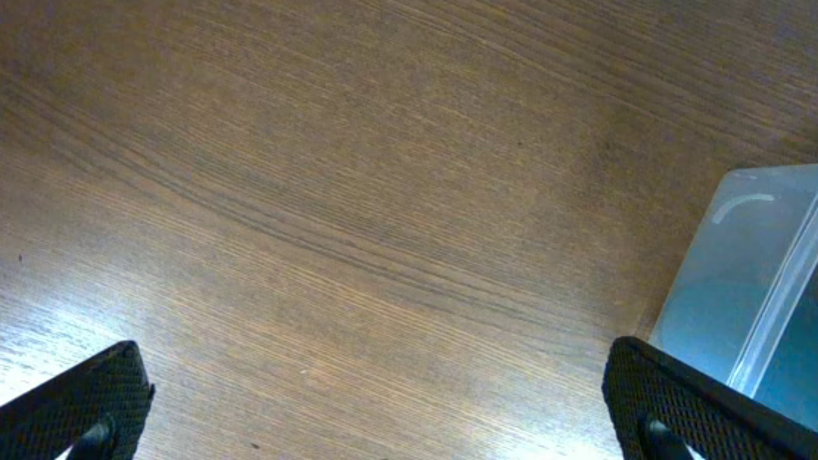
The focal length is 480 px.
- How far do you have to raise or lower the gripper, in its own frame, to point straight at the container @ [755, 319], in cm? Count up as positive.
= -6.8
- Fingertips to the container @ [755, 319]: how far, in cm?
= 20.2
